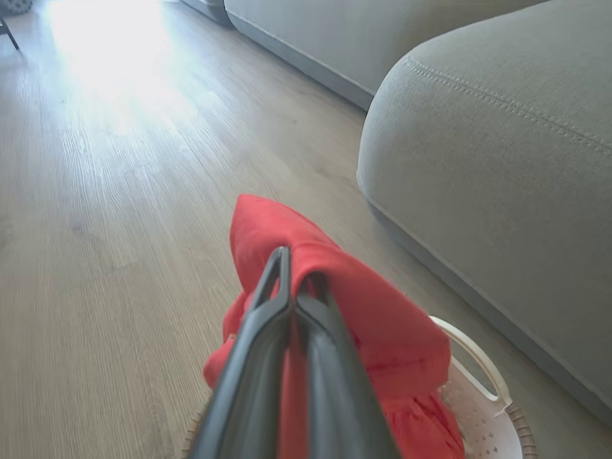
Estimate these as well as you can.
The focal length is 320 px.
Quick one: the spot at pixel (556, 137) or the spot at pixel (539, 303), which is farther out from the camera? spot at pixel (539, 303)
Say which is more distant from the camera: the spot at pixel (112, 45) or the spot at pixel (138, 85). spot at pixel (112, 45)
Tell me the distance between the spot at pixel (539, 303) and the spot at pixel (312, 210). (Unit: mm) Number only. 441
